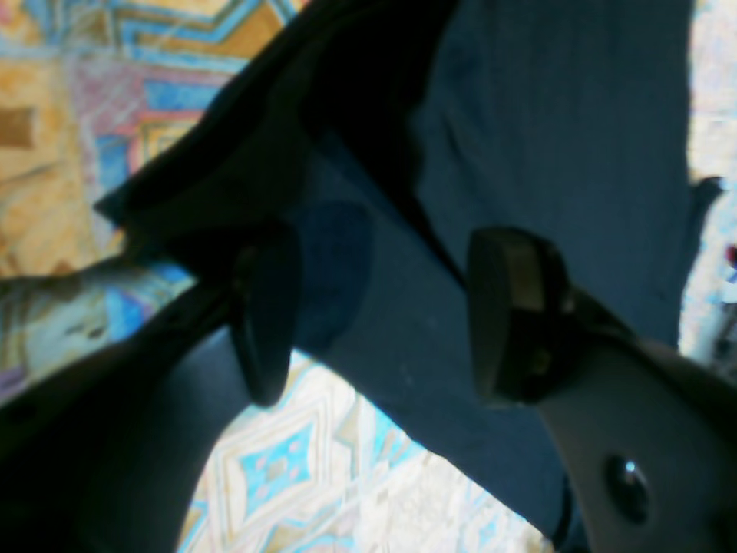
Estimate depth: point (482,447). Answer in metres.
0.25 metres
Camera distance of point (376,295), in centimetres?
15 centimetres
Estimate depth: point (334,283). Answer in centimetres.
14 centimetres
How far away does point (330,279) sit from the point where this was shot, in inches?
5 inches
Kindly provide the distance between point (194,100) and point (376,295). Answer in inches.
3 inches
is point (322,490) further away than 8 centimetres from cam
yes
